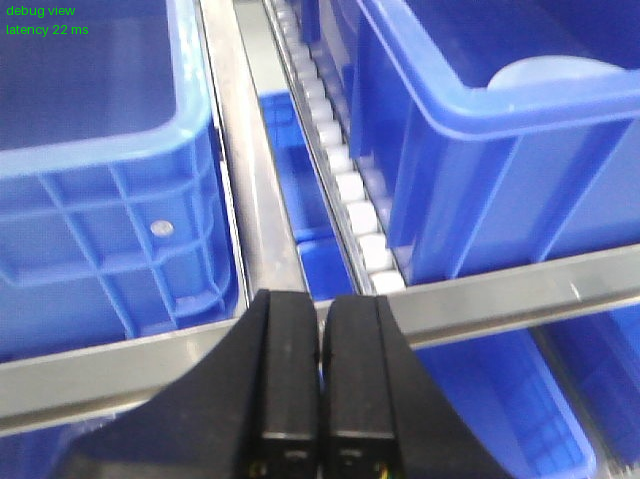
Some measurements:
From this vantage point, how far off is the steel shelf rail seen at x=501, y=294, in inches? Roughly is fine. Approximately 14in.
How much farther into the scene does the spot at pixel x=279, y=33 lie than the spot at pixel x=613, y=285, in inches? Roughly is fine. Approximately 13in.
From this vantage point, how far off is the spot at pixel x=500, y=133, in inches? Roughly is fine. Approximately 9in.
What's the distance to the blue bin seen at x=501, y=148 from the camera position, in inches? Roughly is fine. Approximately 10in.
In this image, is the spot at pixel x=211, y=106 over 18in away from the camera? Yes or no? No.
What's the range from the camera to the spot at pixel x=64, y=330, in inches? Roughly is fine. Approximately 12in.
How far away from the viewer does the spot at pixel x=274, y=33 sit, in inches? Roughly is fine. Approximately 27in.
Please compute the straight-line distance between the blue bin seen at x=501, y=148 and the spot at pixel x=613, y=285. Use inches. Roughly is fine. Approximately 7in.
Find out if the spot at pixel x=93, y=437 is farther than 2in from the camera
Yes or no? Yes.
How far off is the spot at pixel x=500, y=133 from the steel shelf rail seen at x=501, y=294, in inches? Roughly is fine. Approximately 6in.
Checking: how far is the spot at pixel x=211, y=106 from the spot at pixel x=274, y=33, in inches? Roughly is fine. Approximately 19in.
